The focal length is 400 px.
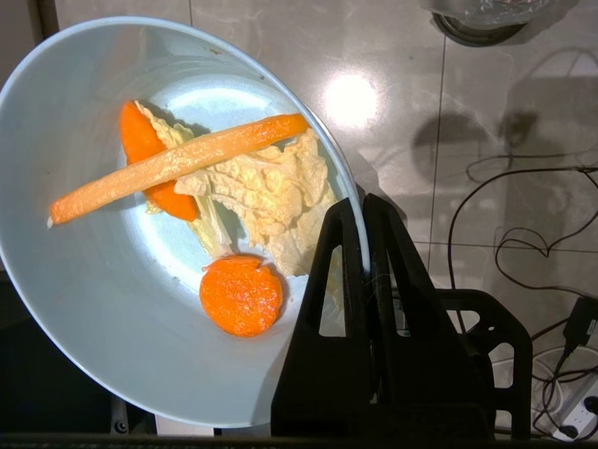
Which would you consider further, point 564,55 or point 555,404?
point 555,404

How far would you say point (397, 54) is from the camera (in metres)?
0.912

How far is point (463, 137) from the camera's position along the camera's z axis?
921 mm

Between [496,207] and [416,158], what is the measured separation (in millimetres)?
231

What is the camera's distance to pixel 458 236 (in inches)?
38.67

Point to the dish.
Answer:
(83, 324)

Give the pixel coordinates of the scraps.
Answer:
(252, 186)

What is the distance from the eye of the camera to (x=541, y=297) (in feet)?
3.181

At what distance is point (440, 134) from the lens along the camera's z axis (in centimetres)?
93.2

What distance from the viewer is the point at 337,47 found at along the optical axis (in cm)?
93.9

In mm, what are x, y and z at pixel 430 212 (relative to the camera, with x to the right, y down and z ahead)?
(331, -30, 983)

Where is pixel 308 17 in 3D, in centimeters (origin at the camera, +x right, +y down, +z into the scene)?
(2.4, -48.5, 93.9)

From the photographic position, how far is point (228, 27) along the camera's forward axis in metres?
0.986

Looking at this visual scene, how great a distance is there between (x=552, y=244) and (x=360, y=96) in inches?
23.31

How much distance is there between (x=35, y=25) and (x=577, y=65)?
4.204 feet

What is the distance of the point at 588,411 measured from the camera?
98.2 cm

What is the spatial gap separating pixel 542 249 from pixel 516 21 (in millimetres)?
564
